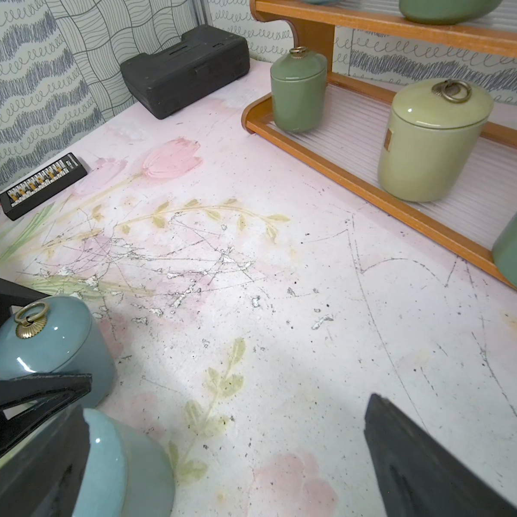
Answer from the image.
The side offset from the fingertips to the pale blue canister seen at (57, 344) works out to 5 in to the left.
Moving straight along its axis, the tool tip reaches the level of the pale blue canister seen at (57, 344) after 4 in.
